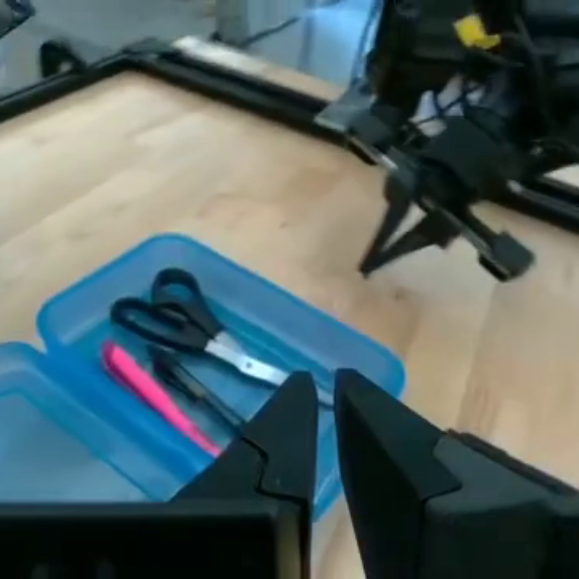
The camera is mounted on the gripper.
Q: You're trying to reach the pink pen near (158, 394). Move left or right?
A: left
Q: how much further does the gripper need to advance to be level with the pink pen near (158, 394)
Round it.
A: about 0.20m
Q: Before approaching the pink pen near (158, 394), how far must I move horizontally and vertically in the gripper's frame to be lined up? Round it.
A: left by 0.08m / down by 0.12m
